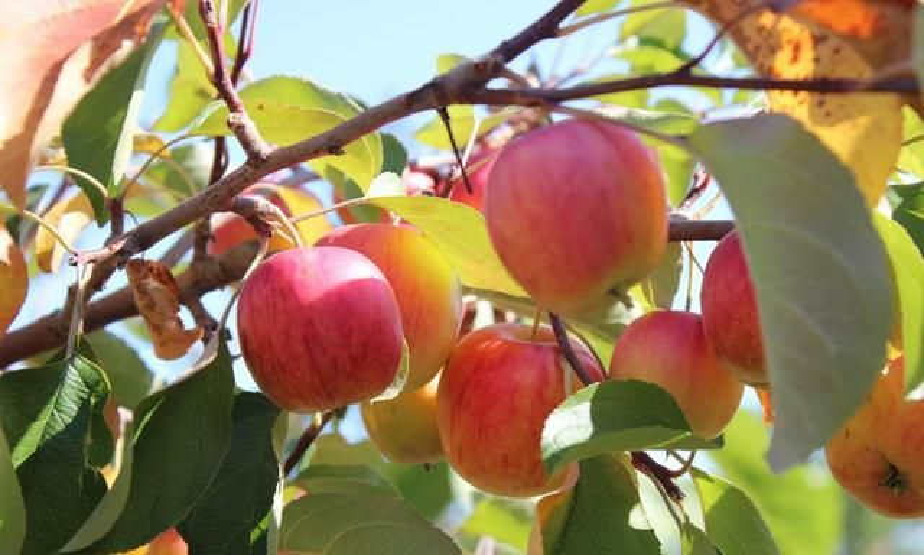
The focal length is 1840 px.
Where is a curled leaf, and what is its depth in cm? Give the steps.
Pixel: (160, 308)
Edges: (139, 259), (181, 356)
Size in the image = sqrt((181 - 139)^2 + (356 - 259)^2) = 106 px
Real size: about 3.7 cm
Distance = focal length * real size / size in the image = 1840 * 3.7 / 106 = 64.2 cm
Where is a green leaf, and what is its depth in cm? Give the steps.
Pixel: (806, 273)
Edges: (768, 117), (838, 427)
Size in the image = sqrt((838 - 768)^2 + (427 - 117)^2) = 318 px
Real size: about 8.0 cm
Distance = focal length * real size / size in the image = 1840 * 8.0 / 318 = 46.3 cm
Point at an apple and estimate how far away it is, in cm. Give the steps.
Pixel: (576, 214)
Edges: (568, 120), (588, 314)
Size in the image = sqrt((588 - 568)^2 + (314 - 120)^2) = 195 px
Real size: about 5.3 cm
Distance = focal length * real size / size in the image = 1840 * 5.3 / 195 = 50.0 cm
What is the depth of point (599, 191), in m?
0.493
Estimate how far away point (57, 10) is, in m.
0.525
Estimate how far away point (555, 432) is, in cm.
53.3
